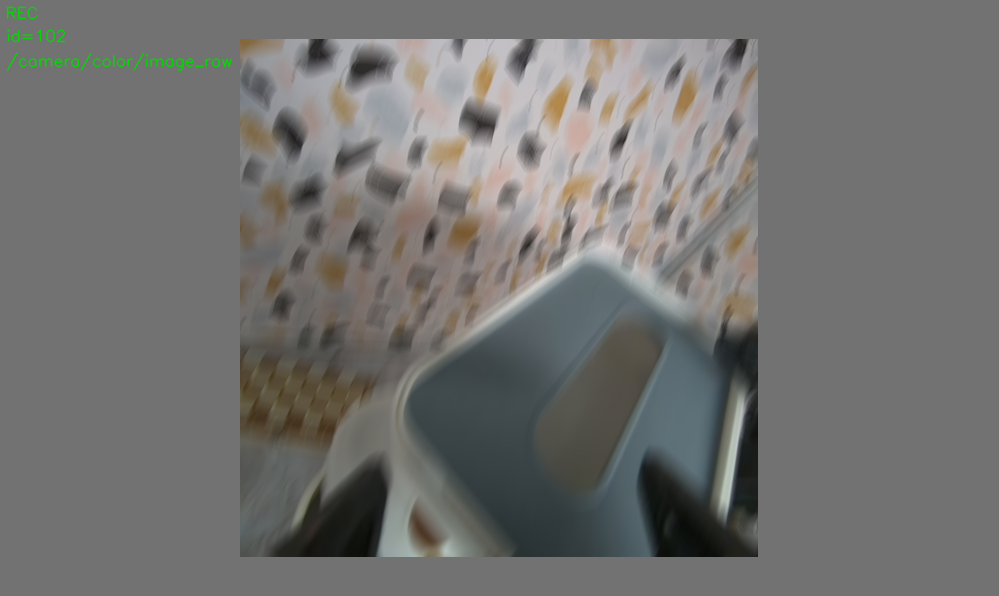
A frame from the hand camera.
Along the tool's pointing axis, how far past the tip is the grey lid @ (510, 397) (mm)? Around 42 millimeters.
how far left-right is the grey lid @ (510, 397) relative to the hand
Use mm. Left by 3 millimeters.
